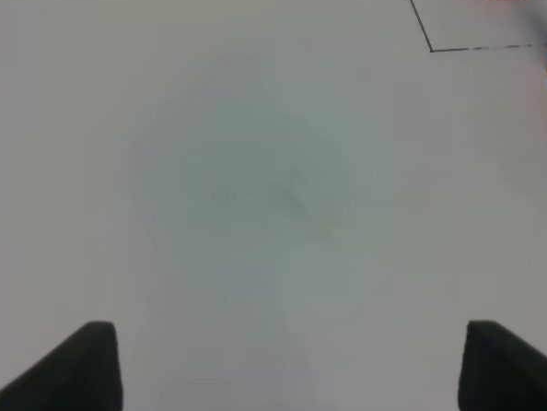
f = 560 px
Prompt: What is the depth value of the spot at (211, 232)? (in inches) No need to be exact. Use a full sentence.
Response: In this image, the depth of the spot at (211, 232) is roughly 13 inches.

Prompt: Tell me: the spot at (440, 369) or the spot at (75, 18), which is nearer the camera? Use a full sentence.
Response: Depth-wise, of the spot at (440, 369) and the spot at (75, 18), the nearer is the spot at (440, 369).

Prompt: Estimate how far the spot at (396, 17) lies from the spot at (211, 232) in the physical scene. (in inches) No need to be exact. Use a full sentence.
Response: The distance from the spot at (211, 232) to the spot at (396, 17) is 10 inches.

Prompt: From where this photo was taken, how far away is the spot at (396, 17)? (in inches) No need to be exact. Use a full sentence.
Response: The camera is separated from the spot at (396, 17) by 18 inches.

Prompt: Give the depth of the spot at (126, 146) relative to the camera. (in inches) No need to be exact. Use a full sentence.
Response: In this image, the depth of the spot at (126, 146) is roughly 15 inches.

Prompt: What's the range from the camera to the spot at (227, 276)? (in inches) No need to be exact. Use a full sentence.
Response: The camera's distance to the spot at (227, 276) comes out to 12 inches.

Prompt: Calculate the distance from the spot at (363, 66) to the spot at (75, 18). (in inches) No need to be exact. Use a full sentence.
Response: The distance of the spot at (363, 66) from the spot at (75, 18) is about 9 inches.

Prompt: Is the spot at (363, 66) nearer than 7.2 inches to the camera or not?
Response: nope

